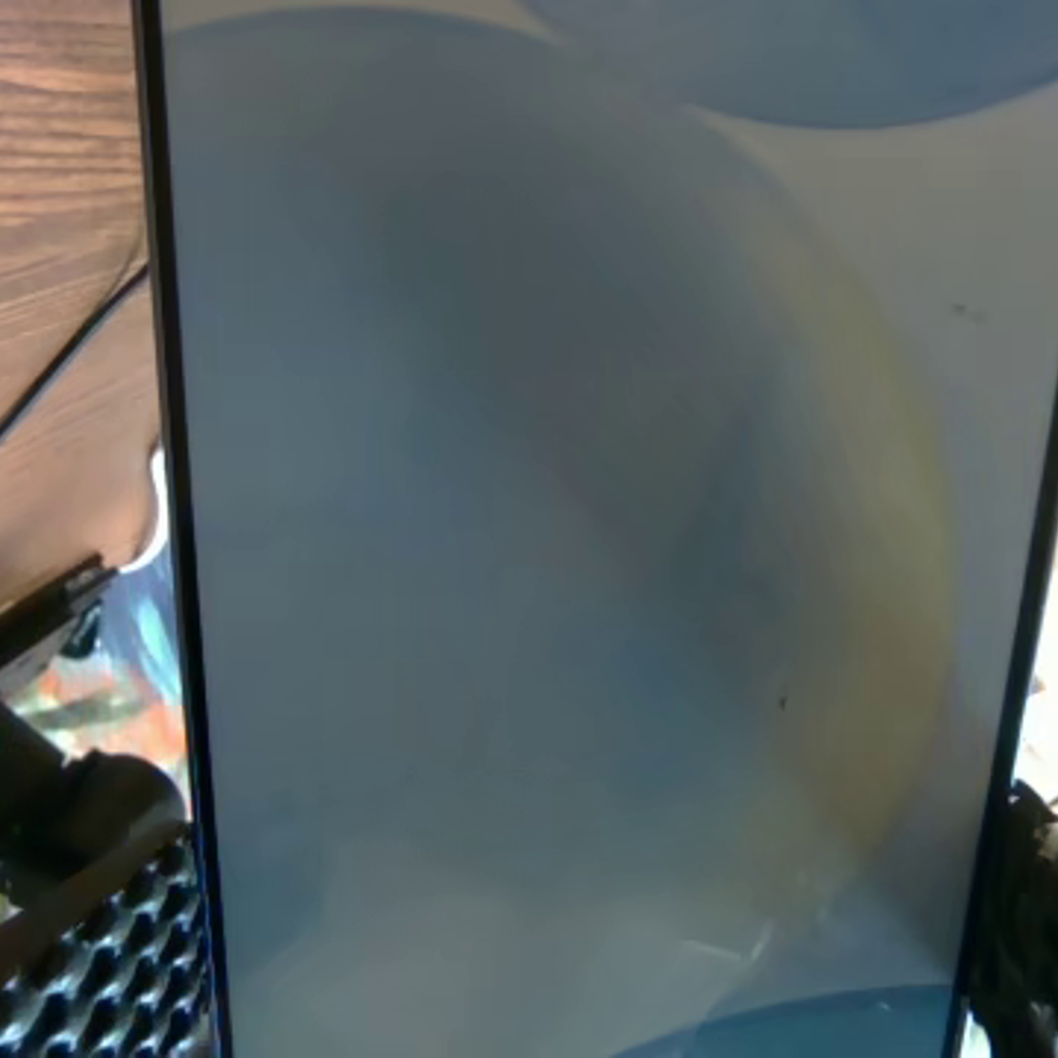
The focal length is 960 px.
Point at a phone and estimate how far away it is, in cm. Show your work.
Pixel: (627, 268)
Edge pixels: (177, 529), (1053, 529)
Apparent size = 1053 - 177 = 876 px
Physical size ≈ 7.4 cm
Depth = focal length × physical size / apparent size = 960 × 7.4 / 876 = 8.1 cm
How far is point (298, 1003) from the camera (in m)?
0.094
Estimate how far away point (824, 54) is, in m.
0.069
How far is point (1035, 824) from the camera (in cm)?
8.6
